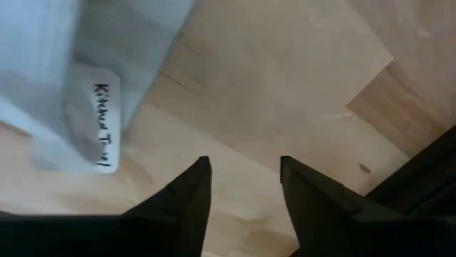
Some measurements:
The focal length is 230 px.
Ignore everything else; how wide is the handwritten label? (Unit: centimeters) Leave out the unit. 2.2
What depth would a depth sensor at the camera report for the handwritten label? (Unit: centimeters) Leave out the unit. 10.7
